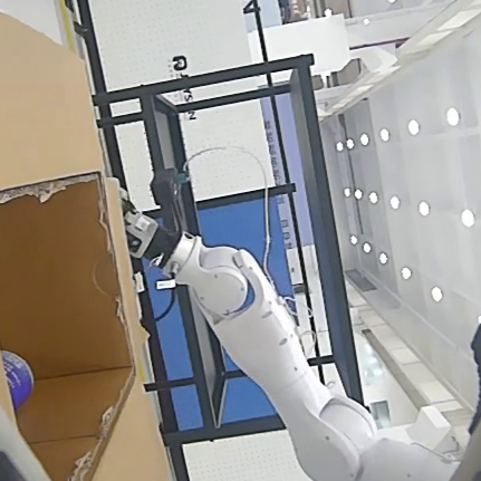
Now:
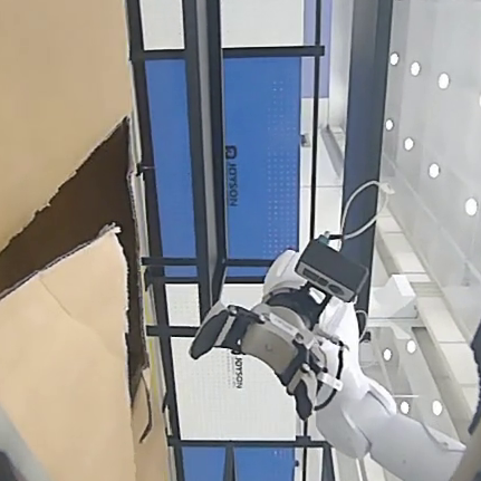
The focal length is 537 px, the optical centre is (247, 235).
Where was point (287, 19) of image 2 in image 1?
[256, 167]
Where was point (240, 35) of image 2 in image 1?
[214, 186]
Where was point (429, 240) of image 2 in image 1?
[450, 365]
